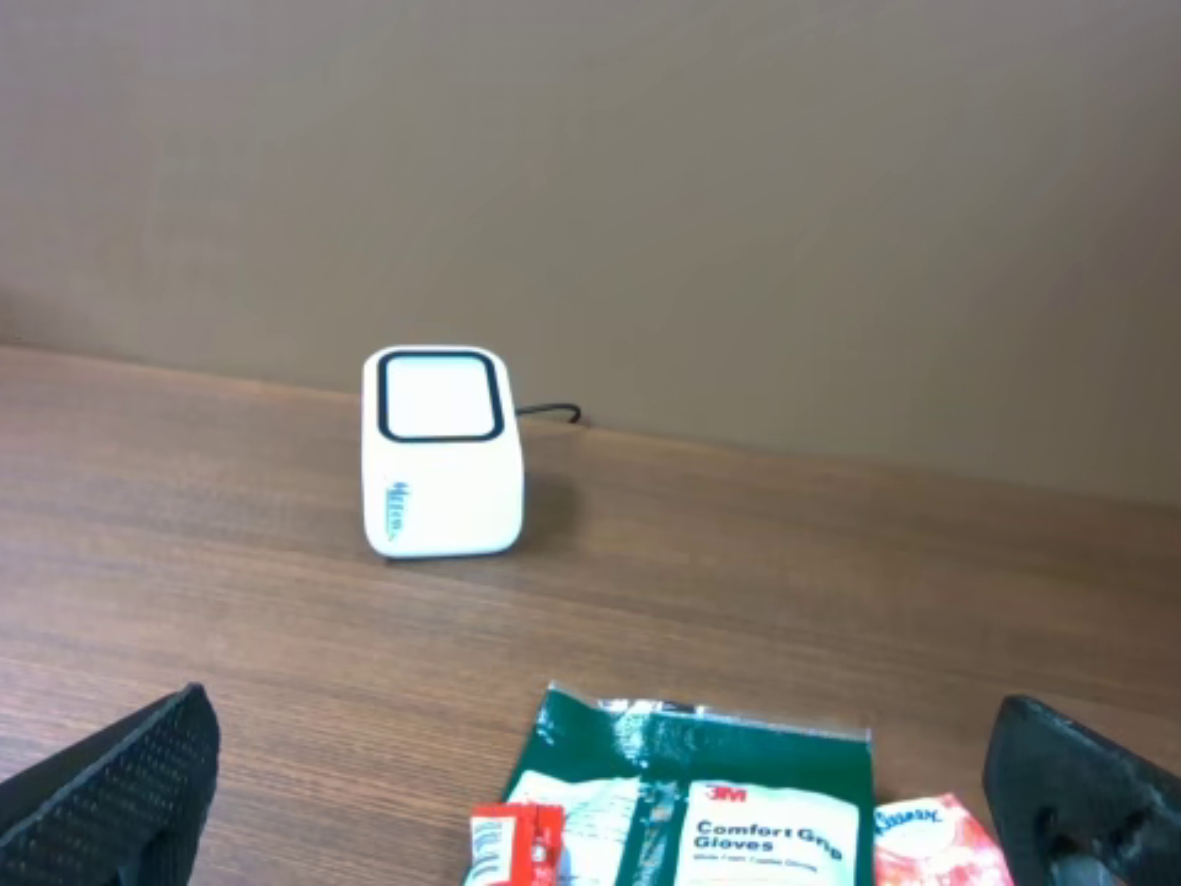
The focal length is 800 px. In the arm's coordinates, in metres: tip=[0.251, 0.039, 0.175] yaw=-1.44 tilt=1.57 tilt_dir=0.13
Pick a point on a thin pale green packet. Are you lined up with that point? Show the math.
Thin pale green packet: at (712, 798)
Where the gripper would land, going straight down: below the picture
Gap right in the picture ~ 0.055 m
Gap up in the picture ~ 0.135 m
Picture right, in the arm's axes = (cos(yaw), sin(yaw)) = (cos(-1.44), sin(-1.44)) = (0.130, -0.991)
Picture up, in the arm's axes = (-sin(yaw), cos(yaw)) = (0.991, 0.130)
Move = gap right * picture right + gap up * picture up = 0.055 * (0.130, -0.991) + 0.135 * (0.991, 0.130) = (0.141, -0.037) m
Target = tip + move = (0.251, 0.039) + (0.141, -0.037) = (0.392, 0.002) m
Distance to move = sqrt(0.141**2 + (-0.037)**2) = 0.146 m
Lined up (within 0.02 m)? 0.146 >= 0.02, so no
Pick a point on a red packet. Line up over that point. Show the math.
Red packet: at (515, 825)
Where the gripper would land, going straight down: below the picture
Gap right in the picture ~ -0.015 m
Gap up in the picture ~ 0.124 m
Picture right, in the arm's axes = (cos(yaw), sin(yaw)) = (cos(-1.44), sin(-1.44)) = (0.130, -0.991)
Picture up, in the arm's axes = (-sin(yaw), cos(yaw)) = (0.991, 0.130)
Move = gap right * picture right + gap up * picture up = -0.015 * (0.130, -0.991) + 0.124 * (0.991, 0.130) = (0.121, 0.031) m
Target = tip + move = (0.251, 0.039) + (0.121, 0.031) = (0.372, 0.070) m
Distance to move = sqrt(0.121**2 + 0.031**2) = 0.125 m
Lined up already (within 0.02 m)? 0.125 >= 0.02, so no
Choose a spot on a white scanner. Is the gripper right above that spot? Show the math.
White scanner: at (444, 451)
Where the gripper would land, going straight down: below the picture
Gap right in the picture ~ -0.078 m
Gap up in the picture ~ 0.329 m
Picture right, in the arm's axes = (cos(yaw), sin(yaw)) = (cos(-1.44), sin(-1.44)) = (0.130, -0.991)
Picture up, in the arm's axes = (-sin(yaw), cos(yaw)) = (0.991, 0.130)
Move = gap right * picture right + gap up * picture up = -0.078 * (0.130, -0.991) + 0.329 * (0.991, 0.130) = (0.316, 0.120) m
Target = tip + move = (0.251, 0.039) + (0.316, 0.120) = (0.567, 0.159) m
Distance to move = sqrt(0.316**2 + 0.120**2) = 0.338 m
Lined up (within 0.02 m)? 0.338 >= 0.02, so no
